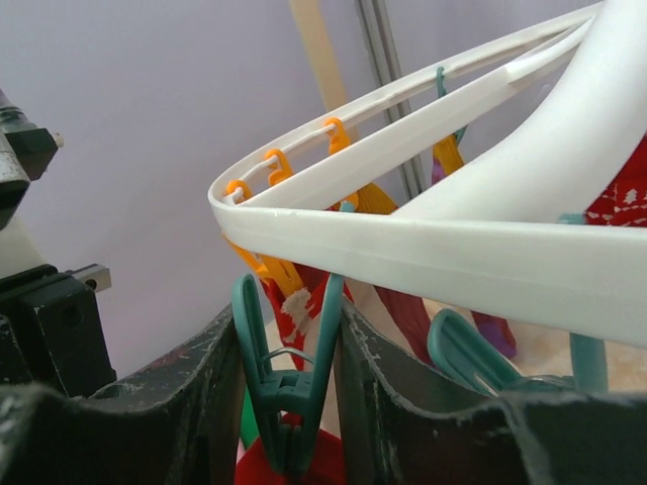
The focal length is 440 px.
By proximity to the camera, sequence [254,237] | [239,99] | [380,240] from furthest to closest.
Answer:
[239,99] > [254,237] > [380,240]

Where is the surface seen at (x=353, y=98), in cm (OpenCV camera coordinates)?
(4.7, -23.0, 70.1)

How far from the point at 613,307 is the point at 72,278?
0.540 feet

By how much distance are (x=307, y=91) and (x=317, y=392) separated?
59.7 cm

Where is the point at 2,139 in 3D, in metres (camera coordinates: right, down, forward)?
(-0.096, -0.031, 0.125)

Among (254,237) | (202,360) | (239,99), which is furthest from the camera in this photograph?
(239,99)

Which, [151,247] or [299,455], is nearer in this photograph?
[299,455]

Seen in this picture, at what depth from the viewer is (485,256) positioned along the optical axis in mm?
93

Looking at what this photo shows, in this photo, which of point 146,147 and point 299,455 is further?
point 146,147

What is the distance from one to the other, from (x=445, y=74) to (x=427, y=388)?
0.303 m

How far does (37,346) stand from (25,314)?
0.037 ft

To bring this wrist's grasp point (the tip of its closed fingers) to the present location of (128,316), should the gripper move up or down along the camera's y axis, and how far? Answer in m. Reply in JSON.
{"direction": "down", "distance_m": 0.091}

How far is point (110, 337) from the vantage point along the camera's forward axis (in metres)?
0.645

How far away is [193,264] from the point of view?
2.196ft

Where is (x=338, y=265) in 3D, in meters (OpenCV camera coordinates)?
(0.004, 0.006, 0.125)

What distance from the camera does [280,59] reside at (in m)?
0.609

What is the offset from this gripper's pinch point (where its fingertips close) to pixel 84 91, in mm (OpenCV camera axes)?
(-268, -198, 346)

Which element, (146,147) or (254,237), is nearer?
(254,237)

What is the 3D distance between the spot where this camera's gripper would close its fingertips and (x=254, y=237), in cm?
2.8

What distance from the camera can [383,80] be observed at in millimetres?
704

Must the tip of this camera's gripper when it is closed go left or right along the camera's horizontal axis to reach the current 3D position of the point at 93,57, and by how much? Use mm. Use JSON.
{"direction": "left", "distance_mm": 253}

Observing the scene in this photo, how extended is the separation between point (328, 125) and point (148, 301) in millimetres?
478

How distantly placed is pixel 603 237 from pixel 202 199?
603mm

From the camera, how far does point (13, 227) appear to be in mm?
150

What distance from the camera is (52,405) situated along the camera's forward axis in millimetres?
34

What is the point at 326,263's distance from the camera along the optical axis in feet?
0.422

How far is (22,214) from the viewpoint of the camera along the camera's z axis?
0.510 metres
